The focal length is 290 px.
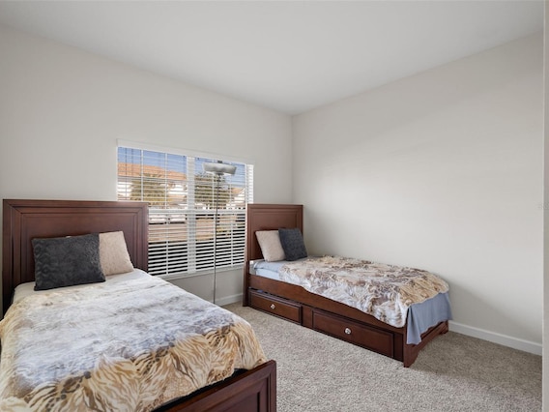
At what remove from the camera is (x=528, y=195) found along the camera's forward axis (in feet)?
8.96

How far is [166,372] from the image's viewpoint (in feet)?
4.12

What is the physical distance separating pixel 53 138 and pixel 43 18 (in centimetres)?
97

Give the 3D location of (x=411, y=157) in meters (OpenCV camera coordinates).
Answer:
(1.59, -0.57, 3.45)

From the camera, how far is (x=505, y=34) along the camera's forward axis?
2.70 metres

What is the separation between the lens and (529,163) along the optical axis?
2.73 metres

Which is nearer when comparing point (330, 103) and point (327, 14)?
point (327, 14)

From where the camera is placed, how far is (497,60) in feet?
9.50

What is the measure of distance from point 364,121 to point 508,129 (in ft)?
4.96

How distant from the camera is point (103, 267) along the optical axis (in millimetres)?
2550

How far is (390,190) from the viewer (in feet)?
11.9

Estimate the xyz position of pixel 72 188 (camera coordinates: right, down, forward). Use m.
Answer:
(-1.93, -0.17, 2.69)

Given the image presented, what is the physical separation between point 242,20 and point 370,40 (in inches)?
47.0

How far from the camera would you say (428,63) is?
318 centimetres

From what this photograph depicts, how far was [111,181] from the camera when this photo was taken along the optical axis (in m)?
2.93

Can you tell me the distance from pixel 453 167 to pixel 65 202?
386cm

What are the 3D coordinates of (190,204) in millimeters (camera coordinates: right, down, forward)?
(-1057, -17, 3610)

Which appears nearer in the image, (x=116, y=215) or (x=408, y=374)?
(x=408, y=374)

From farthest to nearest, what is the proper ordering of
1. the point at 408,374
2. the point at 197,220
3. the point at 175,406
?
1. the point at 197,220
2. the point at 408,374
3. the point at 175,406

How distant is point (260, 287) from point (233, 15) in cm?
291

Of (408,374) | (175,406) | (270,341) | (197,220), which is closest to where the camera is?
(175,406)

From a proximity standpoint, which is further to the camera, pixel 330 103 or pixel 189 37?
pixel 330 103

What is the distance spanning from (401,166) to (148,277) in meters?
3.02
